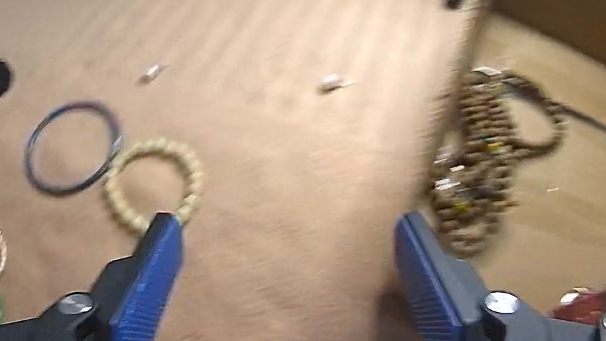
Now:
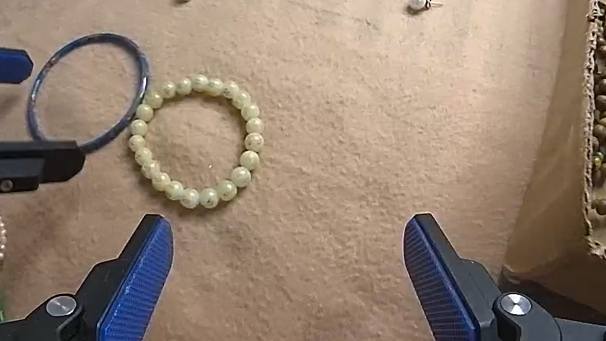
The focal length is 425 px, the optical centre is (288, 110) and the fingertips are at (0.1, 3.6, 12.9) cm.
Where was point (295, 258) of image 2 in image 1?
[220, 273]
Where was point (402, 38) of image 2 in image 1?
[314, 112]
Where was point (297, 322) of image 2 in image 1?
[220, 319]
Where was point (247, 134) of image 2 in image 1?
[191, 183]
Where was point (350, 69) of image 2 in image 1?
[270, 136]
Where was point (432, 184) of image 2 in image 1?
[327, 222]
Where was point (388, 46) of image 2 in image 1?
[302, 118]
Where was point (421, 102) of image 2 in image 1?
[325, 161]
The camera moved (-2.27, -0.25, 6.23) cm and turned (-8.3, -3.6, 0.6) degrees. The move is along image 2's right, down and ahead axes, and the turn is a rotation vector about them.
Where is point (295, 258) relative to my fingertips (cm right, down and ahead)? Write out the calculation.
Match in image 1: (220, 273)
Lens distortion: too large to triangulate
Depth ≈ 15.1 cm
Right of the camera ≈ 0.3 cm
Down from the camera ≈ 5.5 cm
From the fingertips = (right, down, depth) - fingertips = (0.3, 5.5, 15.1) - (0.1, 3.6, 12.9) = (0.2, 1.9, 2.2) cm
Between the fingers? no
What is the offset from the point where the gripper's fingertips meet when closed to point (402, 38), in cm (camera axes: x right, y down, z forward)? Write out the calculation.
Match in image 1: (314, 112)
Lens distortion: too large to triangulate
Depth ≈ 19.6 cm
Right of the camera ≈ 5.4 cm
Down from the camera ≈ -3.4 cm
From the fingertips = (right, down, depth) - fingertips = (5.4, -3.4, 19.6) - (0.1, 3.6, 12.9) = (5.3, -7.0, 6.7) cm
Between the fingers? no
